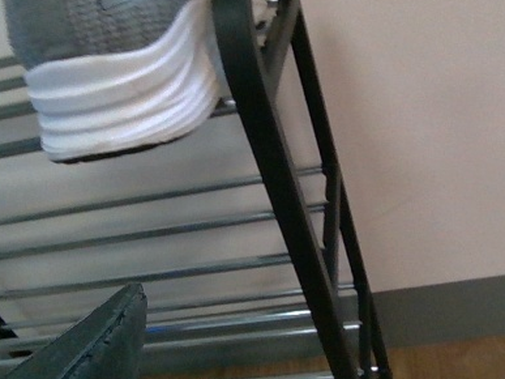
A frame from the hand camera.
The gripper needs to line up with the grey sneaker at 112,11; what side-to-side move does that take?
99 mm left

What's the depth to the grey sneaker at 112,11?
~225 mm

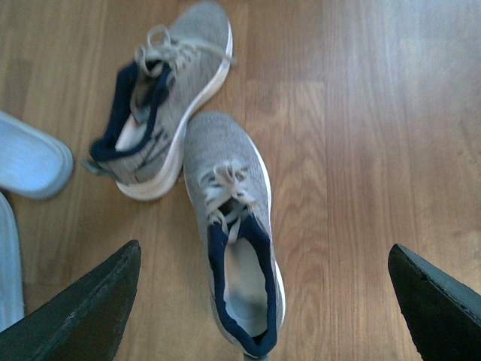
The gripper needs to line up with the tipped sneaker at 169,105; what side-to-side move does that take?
90 mm left

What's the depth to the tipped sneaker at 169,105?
~340 mm

